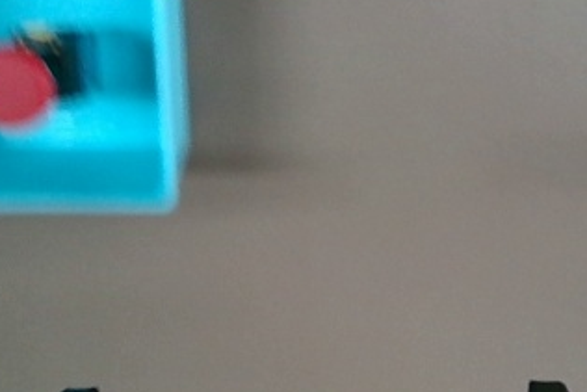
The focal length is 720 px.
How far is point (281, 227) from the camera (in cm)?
41.9
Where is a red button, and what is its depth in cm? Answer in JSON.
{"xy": [10, 84], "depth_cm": 31.0}
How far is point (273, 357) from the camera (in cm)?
44.2
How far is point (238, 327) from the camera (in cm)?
43.6
